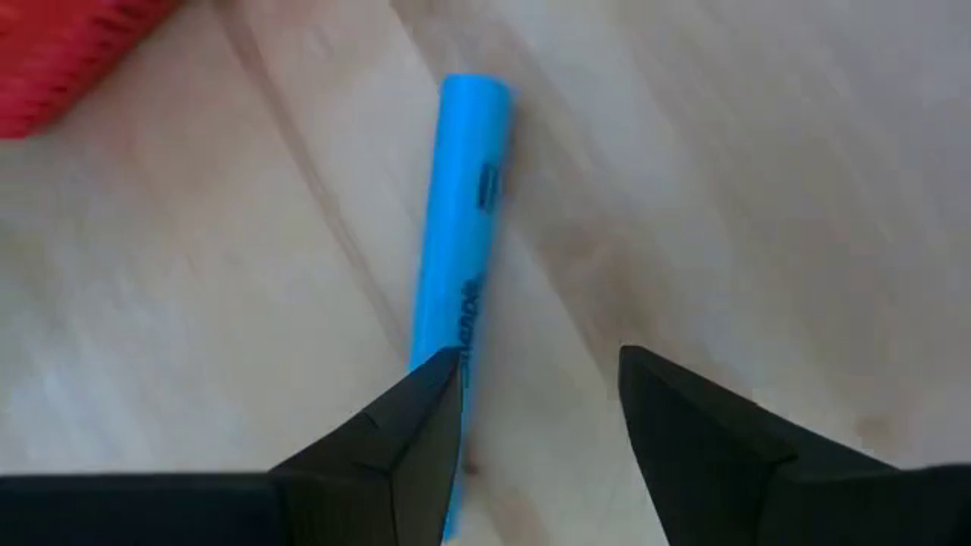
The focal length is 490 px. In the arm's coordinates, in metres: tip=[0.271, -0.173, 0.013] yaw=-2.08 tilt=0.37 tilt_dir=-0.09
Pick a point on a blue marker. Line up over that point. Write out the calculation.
Blue marker: pixel (477, 96)
Where the gripper would land: (539, 352)
Gap right in the picture ≈ -0.013 m
Gap up in the picture ≈ 0.060 m
Picture right, in the arm's axes = (cos(yaw), sin(yaw)) = (cos(-2.08), sin(-2.08)) = (-0.487, -0.873)
Picture up, in the arm's axes = (-sin(yaw), cos(yaw)) = (0.873, -0.487)
Move = gap right * picture right + gap up * picture up = -0.013 * (-0.487, -0.873) + 0.060 * (0.873, -0.487) = (0.059, -0.018) m
New position = tip + move = (0.271, -0.173) + (0.059, -0.018) = (0.330, -0.191) m
Length of the move = sqrt(0.059^2 + (-0.018)^2) = 0.062 m
Lined up before the move (within 0.02 m)? 0.062 >= 0.02, so no
